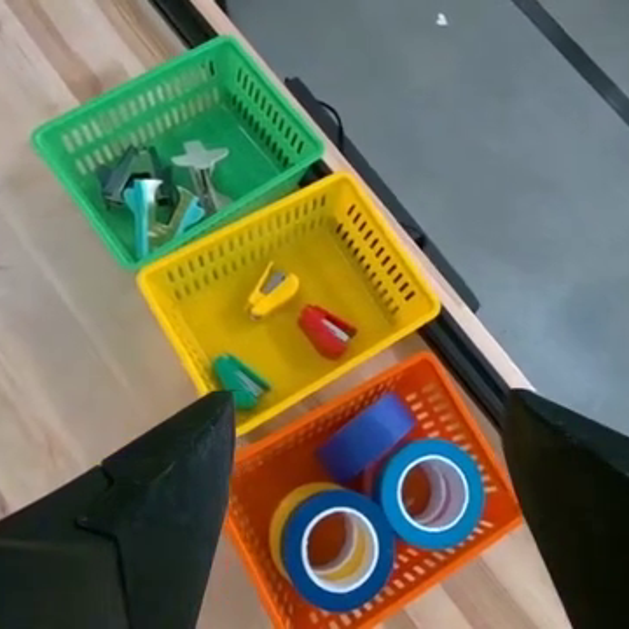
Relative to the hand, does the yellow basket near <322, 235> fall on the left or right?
Left
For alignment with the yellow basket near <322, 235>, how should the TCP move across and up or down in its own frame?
1.3 cm to the left, 3.5 cm down
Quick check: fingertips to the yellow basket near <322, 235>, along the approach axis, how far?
31.2 cm
